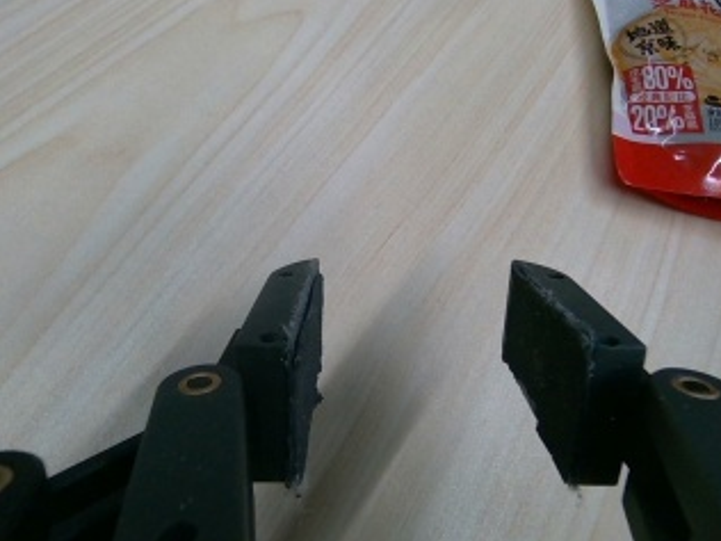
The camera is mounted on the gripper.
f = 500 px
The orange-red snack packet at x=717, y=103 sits 16.8 centimetres from the camera.
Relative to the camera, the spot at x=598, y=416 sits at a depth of 6.9 centimetres.
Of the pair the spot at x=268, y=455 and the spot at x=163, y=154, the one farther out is the spot at x=163, y=154.
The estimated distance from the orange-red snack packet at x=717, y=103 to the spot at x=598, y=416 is 15.5 centimetres.
